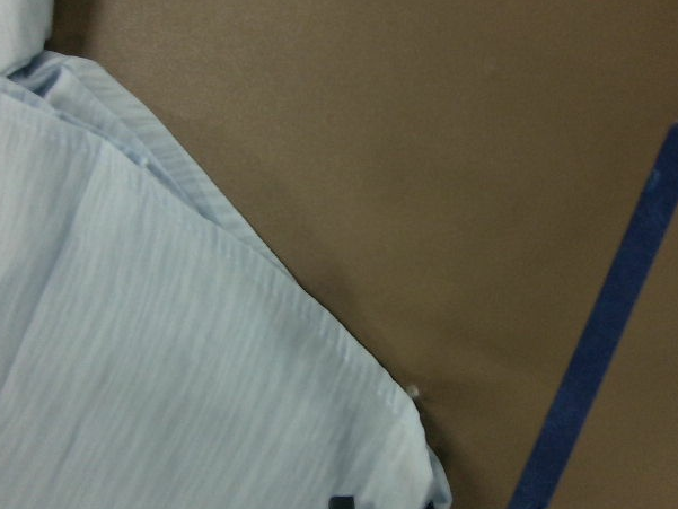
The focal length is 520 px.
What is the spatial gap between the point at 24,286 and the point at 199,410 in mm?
76

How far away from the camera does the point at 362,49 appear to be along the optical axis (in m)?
0.169

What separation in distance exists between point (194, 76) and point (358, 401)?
0.122 m

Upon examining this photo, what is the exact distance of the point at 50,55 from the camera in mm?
182

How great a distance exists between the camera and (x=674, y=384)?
149mm

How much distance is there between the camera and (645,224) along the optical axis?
0.498 ft

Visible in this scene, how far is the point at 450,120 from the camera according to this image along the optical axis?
16.3 centimetres

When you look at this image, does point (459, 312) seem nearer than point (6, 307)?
Yes

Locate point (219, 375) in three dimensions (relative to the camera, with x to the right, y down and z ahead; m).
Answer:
(-0.039, 0.039, 0.171)

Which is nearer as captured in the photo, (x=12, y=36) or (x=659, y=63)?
(x=659, y=63)

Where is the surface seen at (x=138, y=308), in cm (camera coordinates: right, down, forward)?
(-6.8, 1.8, 17.6)

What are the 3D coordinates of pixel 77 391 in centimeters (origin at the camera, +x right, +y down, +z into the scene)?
(-9.0, 4.7, 17.9)

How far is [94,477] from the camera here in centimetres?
17.7

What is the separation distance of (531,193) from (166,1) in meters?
0.141

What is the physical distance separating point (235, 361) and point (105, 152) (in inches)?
3.25

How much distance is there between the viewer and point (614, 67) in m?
0.155

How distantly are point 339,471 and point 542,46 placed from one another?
5.69 inches

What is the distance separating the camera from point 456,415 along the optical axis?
16.0cm

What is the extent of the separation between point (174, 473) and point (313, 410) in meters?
0.052

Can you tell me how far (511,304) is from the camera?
0.518 feet

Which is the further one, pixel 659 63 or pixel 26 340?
pixel 26 340
